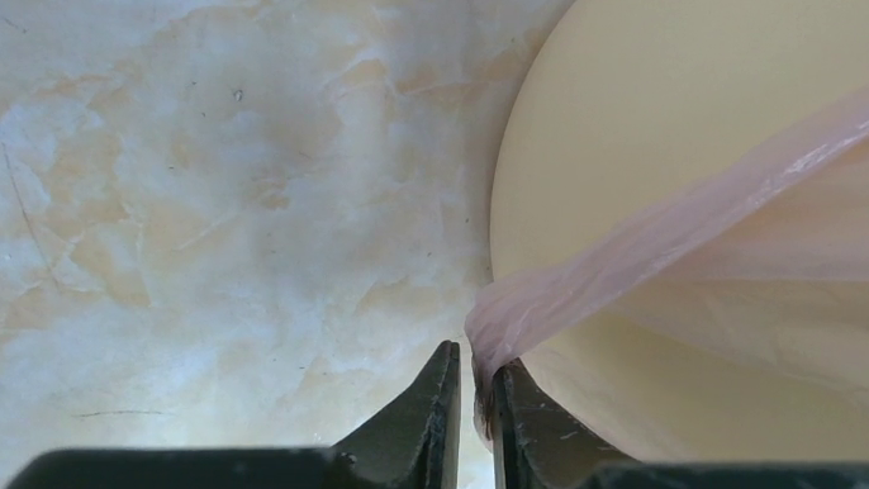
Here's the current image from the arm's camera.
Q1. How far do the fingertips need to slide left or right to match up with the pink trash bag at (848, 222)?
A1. 74 millimetres right.

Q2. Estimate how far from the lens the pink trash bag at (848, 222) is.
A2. 108 millimetres.

